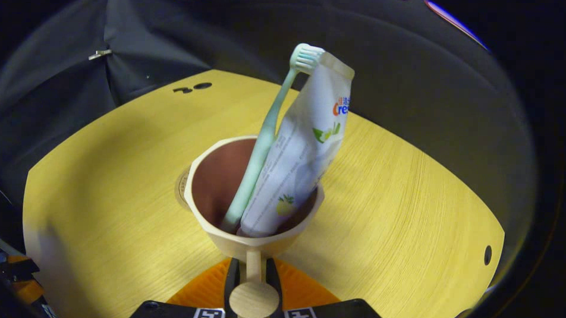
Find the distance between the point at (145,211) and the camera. 18.3cm
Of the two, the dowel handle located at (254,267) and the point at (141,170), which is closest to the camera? the dowel handle located at (254,267)
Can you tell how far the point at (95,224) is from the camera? 14.8cm
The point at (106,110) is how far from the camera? 59.7cm
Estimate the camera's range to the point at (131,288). 10.4cm
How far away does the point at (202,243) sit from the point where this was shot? 16.5cm
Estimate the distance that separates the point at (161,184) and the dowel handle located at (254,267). 20.1cm
